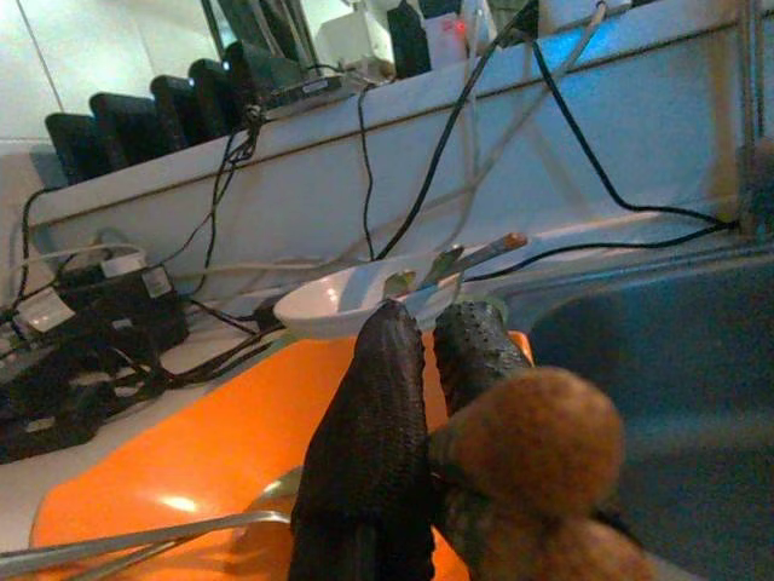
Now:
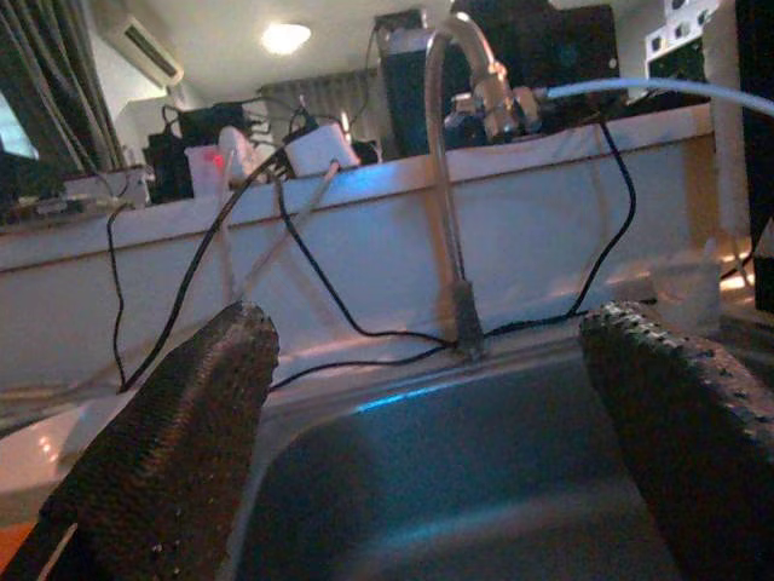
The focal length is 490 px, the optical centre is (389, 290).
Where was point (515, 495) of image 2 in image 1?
out of view
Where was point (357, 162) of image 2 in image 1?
[628, 3]
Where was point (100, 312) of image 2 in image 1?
[352, 192]
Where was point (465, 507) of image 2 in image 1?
[740, 408]
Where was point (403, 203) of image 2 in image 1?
[681, 52]
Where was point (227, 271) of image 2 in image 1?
[471, 146]
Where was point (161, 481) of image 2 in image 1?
on the gripper
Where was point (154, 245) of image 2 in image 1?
[400, 122]
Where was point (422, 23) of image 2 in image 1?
out of view
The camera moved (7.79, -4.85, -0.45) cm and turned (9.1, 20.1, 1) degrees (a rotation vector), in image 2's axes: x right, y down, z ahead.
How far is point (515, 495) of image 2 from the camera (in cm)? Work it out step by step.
In image 1: out of view, so can't triangulate
Estimated depth: about 52.9 cm
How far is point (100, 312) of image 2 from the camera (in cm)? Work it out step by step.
In image 1: (352, 192)
Lens distortion: small
With the camera's turn undone = (352, 192) rotated by (-9.1, -20.1, -1) degrees = (168, 269)
Parallax in x = 168 - 100 = 68 px
Pixels from centre = 168 - 389 = -221 px
Depth = (focal length * move right - pixels from centre * move ahead) / parallax = (490 * 7.79 - (-221) * (-0.45)) / 68 = (3817.1 - 99.45) / 68 = 3717.65 / 68 = 54.7 cm
